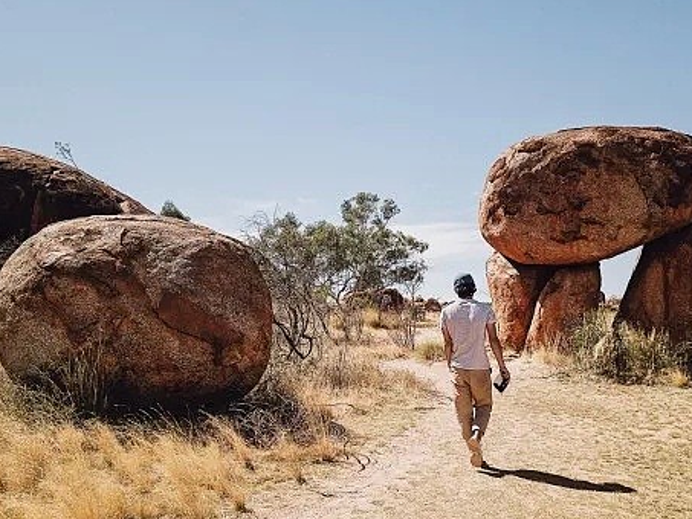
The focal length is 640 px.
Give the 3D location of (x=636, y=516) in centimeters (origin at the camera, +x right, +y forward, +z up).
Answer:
(213, 449, -189)

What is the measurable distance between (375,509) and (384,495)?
0.32 metres

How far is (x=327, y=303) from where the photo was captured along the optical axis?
16418mm

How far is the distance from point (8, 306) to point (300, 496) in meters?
3.99

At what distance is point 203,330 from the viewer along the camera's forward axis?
22.6ft

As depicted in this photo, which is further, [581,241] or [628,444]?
[581,241]

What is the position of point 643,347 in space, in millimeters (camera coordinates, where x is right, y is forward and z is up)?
(5008, 10378, -1477)

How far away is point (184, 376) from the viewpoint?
6.83 metres

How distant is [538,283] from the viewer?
13379mm

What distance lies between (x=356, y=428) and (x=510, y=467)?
7.07 feet

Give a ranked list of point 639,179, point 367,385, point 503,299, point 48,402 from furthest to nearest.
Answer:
point 503,299 → point 639,179 → point 367,385 → point 48,402

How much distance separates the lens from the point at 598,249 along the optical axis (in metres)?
11.9

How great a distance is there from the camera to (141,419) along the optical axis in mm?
6593

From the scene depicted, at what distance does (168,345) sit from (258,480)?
200cm

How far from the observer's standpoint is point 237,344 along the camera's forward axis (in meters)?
7.07

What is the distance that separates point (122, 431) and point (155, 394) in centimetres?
62

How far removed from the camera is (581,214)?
468 inches

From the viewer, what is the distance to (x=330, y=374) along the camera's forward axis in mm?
9712

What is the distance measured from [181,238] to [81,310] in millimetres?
1255

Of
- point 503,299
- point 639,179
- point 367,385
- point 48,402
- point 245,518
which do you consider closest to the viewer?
point 245,518

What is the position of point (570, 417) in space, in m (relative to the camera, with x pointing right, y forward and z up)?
(2.89, 7.96, -2.03)

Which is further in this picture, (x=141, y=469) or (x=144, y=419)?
(x=144, y=419)

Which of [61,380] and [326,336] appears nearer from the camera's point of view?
[61,380]
